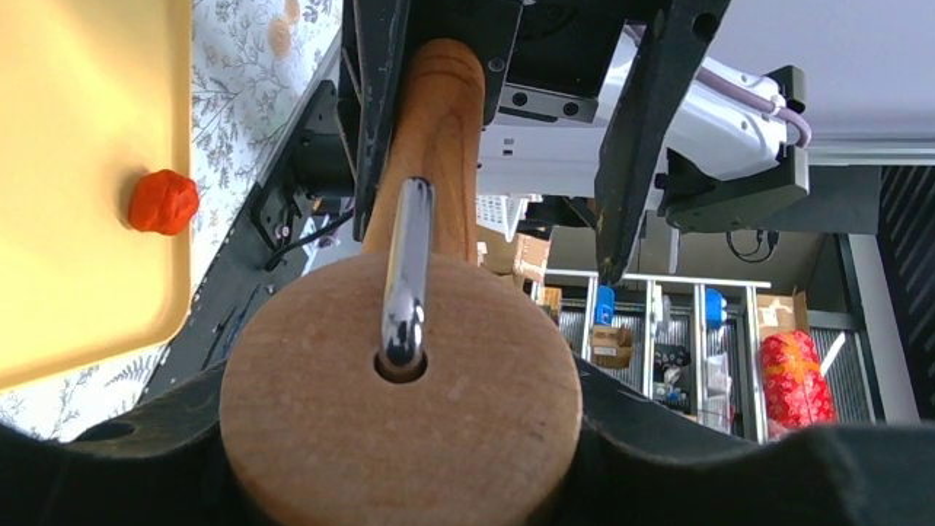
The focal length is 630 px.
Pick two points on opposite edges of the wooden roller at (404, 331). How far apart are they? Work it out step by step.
Physical size ≈ 4.0 cm
Opposite edges: (223, 388), (522, 294)
Size in pixels = √((522 - 223)² + (388 - 294)²) = 313 px
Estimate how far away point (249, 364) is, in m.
0.076
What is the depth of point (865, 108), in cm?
79.6
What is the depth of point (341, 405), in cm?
7.3
